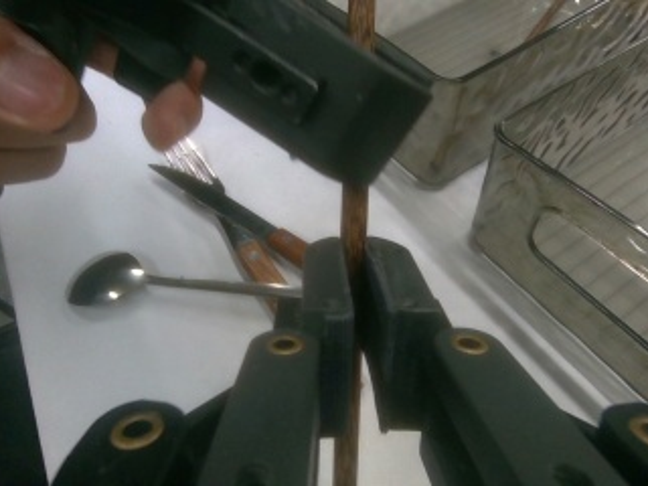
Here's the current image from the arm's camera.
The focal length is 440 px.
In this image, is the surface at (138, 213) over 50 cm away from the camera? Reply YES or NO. NO
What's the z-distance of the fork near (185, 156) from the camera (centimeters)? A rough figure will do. 30 cm
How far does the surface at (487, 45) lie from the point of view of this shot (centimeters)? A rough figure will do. 34 cm
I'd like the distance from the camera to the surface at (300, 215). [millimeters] 265 mm
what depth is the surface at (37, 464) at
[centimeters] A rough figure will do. 25 cm
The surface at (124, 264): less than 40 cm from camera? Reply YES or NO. YES
